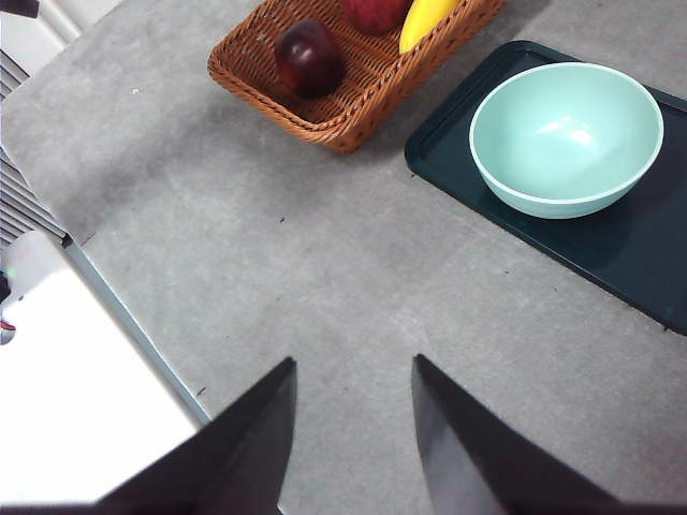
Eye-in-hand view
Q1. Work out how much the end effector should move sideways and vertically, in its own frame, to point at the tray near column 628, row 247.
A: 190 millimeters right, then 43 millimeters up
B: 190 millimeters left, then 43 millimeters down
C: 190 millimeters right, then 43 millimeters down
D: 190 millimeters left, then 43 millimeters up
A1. C

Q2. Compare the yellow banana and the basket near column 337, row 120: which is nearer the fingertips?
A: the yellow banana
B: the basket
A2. B

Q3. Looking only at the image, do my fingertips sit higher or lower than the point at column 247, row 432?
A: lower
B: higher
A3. B

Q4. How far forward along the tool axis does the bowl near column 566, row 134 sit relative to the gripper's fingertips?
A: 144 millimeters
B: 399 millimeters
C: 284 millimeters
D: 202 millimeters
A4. C

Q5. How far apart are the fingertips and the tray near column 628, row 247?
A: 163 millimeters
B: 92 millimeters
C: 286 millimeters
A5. C

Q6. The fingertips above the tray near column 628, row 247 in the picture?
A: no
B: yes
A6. A

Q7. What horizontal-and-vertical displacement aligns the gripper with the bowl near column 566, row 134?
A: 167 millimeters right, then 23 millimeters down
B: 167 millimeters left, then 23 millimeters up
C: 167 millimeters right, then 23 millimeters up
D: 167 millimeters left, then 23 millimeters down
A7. C

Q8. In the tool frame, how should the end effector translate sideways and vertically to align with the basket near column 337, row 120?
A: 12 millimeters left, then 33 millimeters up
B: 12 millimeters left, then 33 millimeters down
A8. A

